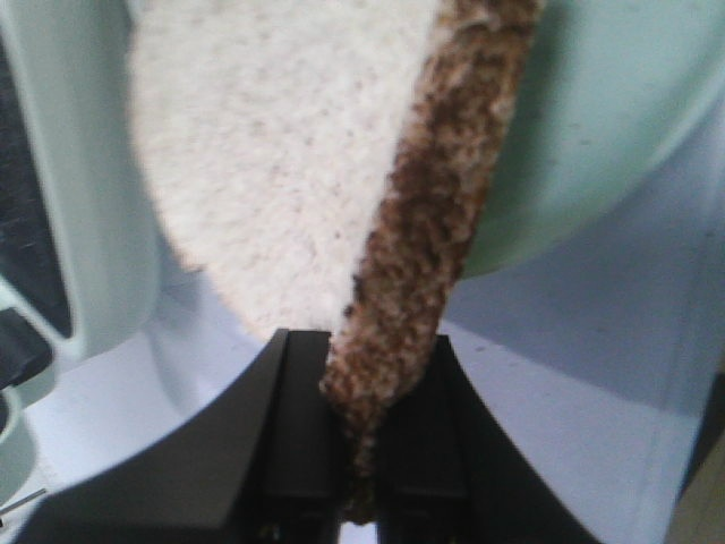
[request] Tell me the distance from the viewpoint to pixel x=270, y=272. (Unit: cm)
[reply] Approx. 14.9 cm.
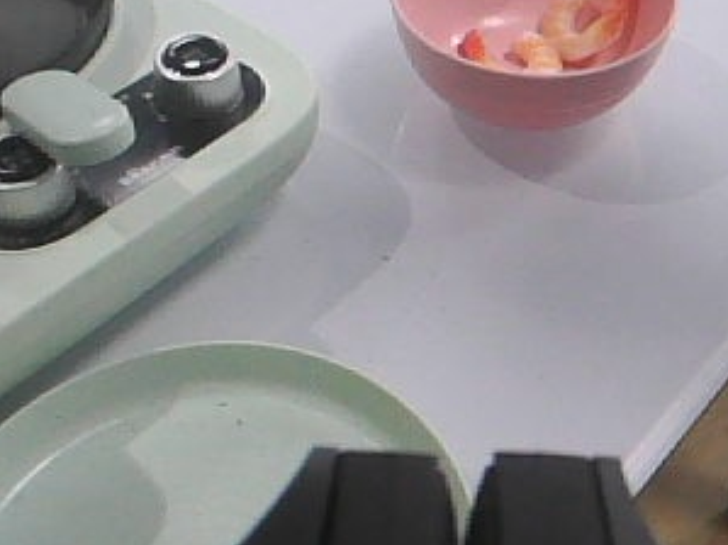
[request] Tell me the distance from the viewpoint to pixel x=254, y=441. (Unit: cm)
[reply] Approx. 44.7 cm.
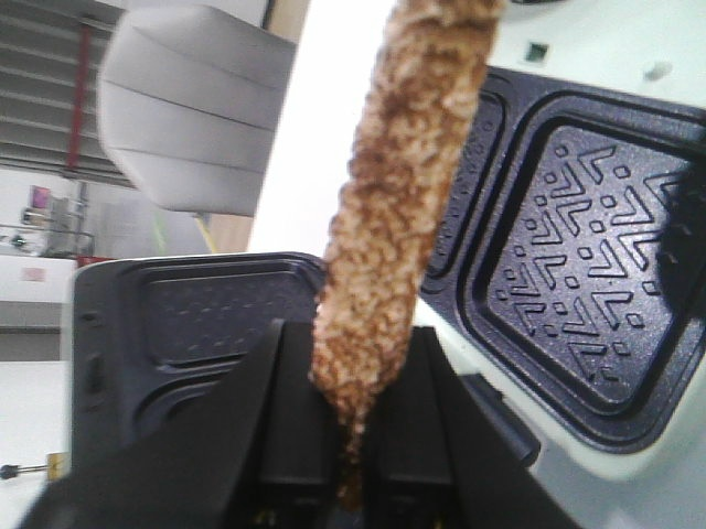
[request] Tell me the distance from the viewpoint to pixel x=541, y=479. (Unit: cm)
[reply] Approx. 25.7 cm.
